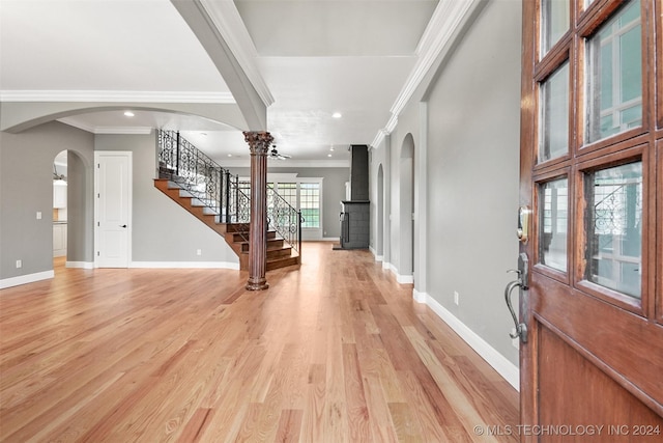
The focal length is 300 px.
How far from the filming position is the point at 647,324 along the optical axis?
1.86 ft

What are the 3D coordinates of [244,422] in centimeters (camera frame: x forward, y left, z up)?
(154, 44, -102)

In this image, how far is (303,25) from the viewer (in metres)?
3.14

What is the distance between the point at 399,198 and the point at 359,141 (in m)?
2.86

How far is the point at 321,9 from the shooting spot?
121 inches

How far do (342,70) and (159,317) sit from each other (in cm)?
343

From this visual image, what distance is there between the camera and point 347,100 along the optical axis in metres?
4.56

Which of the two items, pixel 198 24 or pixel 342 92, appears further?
pixel 342 92

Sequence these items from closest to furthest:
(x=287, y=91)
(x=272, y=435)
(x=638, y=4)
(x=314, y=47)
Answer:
(x=638, y=4), (x=272, y=435), (x=314, y=47), (x=287, y=91)

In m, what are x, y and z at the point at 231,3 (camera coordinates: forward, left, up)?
(2.59, 0.86, 1.86)

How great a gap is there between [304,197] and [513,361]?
10273mm

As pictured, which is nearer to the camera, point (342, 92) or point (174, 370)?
point (174, 370)

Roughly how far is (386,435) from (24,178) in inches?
250

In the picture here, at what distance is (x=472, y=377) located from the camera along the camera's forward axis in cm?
196

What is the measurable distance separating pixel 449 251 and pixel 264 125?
124 inches

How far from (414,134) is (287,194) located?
8319 mm

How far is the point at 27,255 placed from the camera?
483 cm

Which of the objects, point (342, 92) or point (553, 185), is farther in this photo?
point (342, 92)

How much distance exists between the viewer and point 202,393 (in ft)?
5.88

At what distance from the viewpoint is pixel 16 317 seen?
124 inches

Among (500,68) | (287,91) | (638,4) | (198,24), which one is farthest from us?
(287,91)

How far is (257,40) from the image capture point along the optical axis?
10.5 feet

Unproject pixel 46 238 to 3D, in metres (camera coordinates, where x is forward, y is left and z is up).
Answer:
(5.12, 4.84, -0.28)
